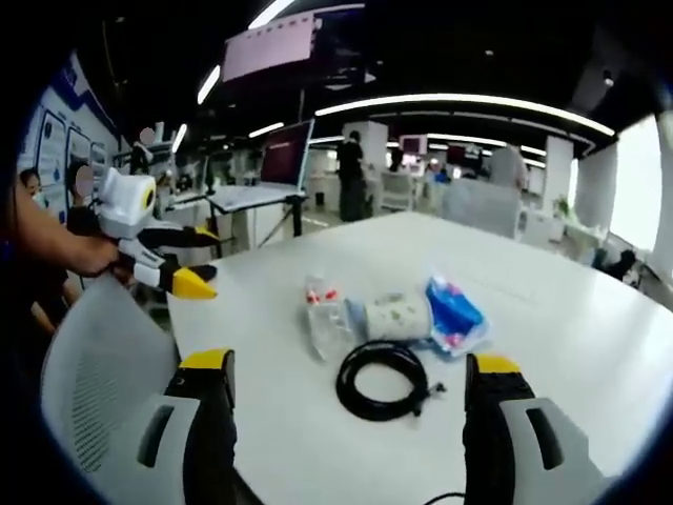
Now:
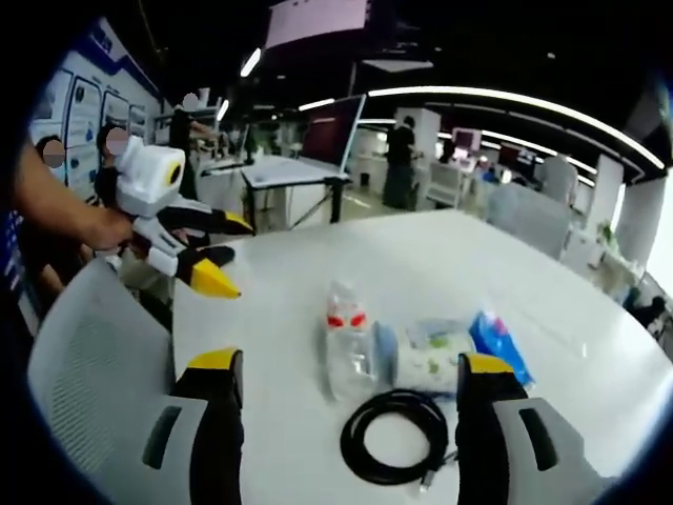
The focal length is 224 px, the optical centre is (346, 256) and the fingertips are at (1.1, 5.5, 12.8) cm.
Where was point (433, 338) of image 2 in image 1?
[392, 297]
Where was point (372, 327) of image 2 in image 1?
[344, 303]
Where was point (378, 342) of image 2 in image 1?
[350, 313]
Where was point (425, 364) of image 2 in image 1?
[388, 314]
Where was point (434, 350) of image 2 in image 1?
[393, 303]
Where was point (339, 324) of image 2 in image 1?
[316, 300]
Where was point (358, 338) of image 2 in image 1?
[333, 308]
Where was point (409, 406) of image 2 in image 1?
[387, 356]
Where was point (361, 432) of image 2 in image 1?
[351, 379]
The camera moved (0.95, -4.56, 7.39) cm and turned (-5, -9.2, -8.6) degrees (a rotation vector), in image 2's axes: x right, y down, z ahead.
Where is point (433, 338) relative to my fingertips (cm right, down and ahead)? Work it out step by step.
In image 1: (392, 297)
Lens distortion: too large to triangulate
Depth ≈ 21.7 cm
Right of the camera ≈ 9.5 cm
Down from the camera ≈ 8.8 cm
Offset = (right, down, depth) − fingertips = (9.5, 8.8, 21.7) − (1.1, 5.5, 12.8) = (8.4, 3.3, 8.9) cm
Between the fingers? no
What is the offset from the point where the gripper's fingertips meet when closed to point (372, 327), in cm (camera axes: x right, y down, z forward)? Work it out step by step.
In image 1: (344, 303)
Lens distortion: small
With the camera's turn undone = (344, 303) rotated by (5, 9.2, 8.6) degrees = (374, 285)
Disparity in y = 285 − 327 = -42 px
Pixels from centre = 285 − 256 = 29 px
Depth = (focal length × move down − pixels from centre × move ahead) ÷ disparity = (224 × (-4.56) − 29 × 7.39) ÷ (-42) = (-1021.44 − 214.31) ÷ (-42) = -1235.75 ÷ (-42) = 29.4 cm
Right of the camera ≈ 3.6 cm
Down from the camera ≈ 9.7 cm
Offset = (right, down, depth) − fingertips = (3.6, 9.7, 29.4) − (1.1, 5.5, 12.8) = (2.5, 4.2, 16.6) cm
Between the fingers? no
